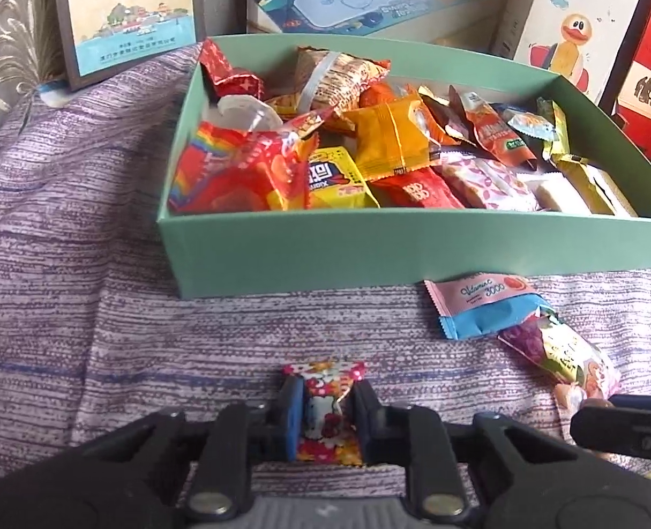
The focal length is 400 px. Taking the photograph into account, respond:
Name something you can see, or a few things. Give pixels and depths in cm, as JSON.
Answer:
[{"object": "red candy", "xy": [324, 415], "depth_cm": 14.1}]

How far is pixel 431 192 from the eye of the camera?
23.6cm

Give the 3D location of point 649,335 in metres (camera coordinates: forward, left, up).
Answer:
(0.214, -0.234, -0.047)

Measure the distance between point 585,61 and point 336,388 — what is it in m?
0.489

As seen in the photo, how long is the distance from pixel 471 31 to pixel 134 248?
466 millimetres

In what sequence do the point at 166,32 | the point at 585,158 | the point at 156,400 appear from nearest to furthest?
the point at 156,400 < the point at 585,158 < the point at 166,32

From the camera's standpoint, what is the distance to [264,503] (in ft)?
0.189

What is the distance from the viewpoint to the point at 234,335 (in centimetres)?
18.6

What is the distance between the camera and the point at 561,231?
0.651ft

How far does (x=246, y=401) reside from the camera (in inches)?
6.66

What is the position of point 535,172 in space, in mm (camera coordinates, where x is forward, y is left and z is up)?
(305, -181, 82)

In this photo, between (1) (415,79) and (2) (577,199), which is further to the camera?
(1) (415,79)

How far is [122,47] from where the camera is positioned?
34.8cm

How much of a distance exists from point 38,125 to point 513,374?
0.397m

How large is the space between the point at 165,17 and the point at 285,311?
0.377 meters

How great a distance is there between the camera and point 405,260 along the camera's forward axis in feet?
0.657

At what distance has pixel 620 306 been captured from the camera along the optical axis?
0.743 ft

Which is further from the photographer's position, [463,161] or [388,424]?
[463,161]
